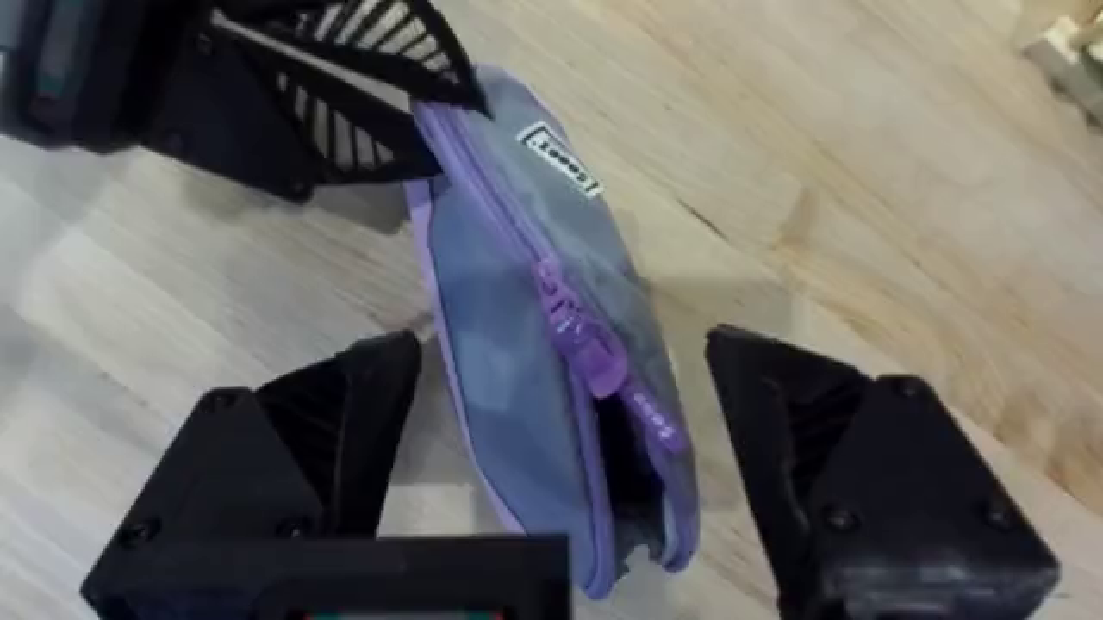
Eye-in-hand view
Q1. Longest visible extent of the bag? Give it in cm. Just the number.
A1. 17.2

